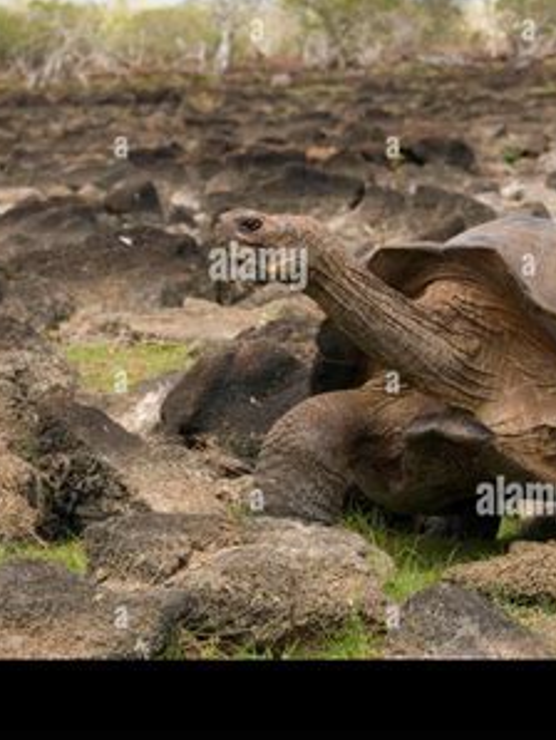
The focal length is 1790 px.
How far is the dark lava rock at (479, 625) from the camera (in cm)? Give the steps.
Edge pixels: (385, 651), (551, 651)
Real size: about 37.8 cm
Size in pixels = 551 - 385 = 166 px
Distance = focal length * real size / size in pixels = 1790 * 37.8 / 166 = 407.6 cm
